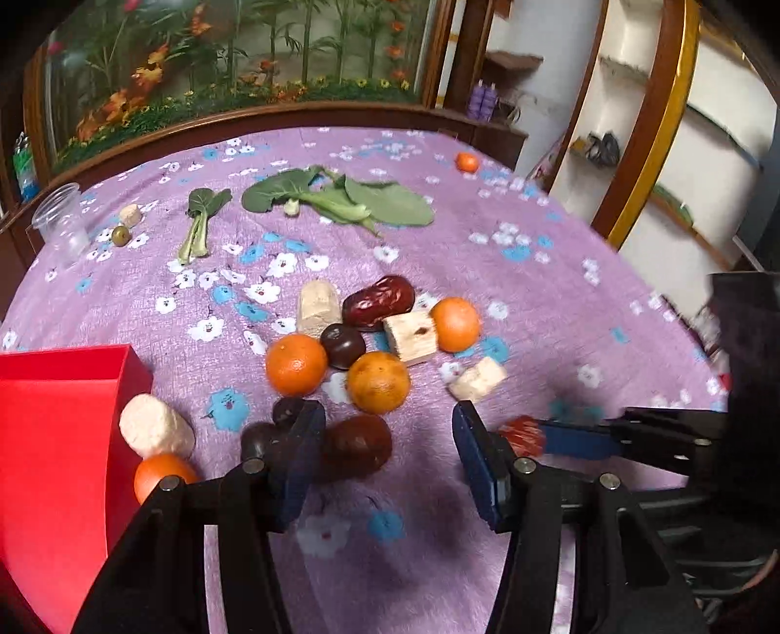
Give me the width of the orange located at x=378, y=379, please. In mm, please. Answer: 32 millimetres
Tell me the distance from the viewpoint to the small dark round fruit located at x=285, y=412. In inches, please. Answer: Roughly 5.0 inches.
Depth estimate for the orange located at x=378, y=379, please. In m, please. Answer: 0.145 metres or so.
